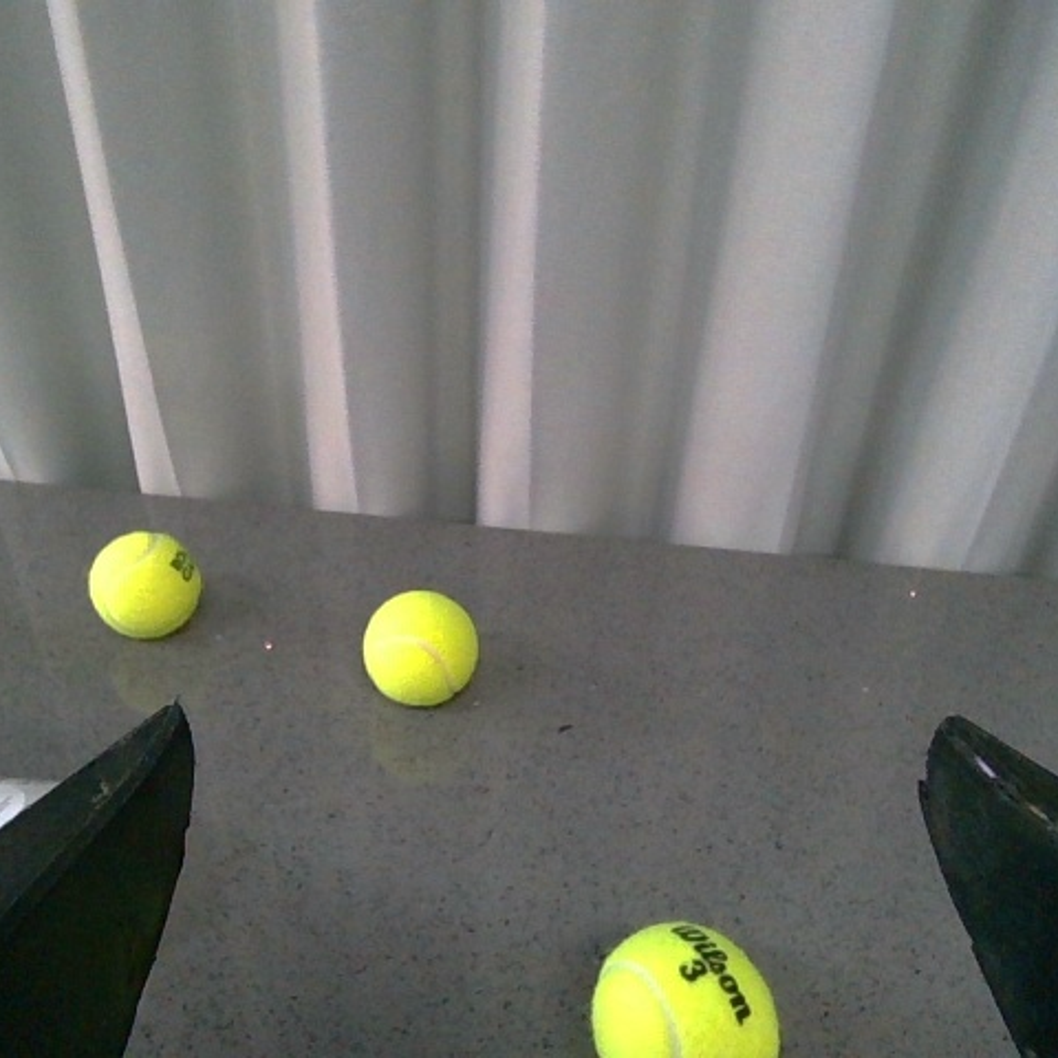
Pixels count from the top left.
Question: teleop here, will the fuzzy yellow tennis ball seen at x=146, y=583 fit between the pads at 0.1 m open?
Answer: Yes.

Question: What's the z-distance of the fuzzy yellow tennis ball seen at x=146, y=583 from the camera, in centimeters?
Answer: 55.3 cm.

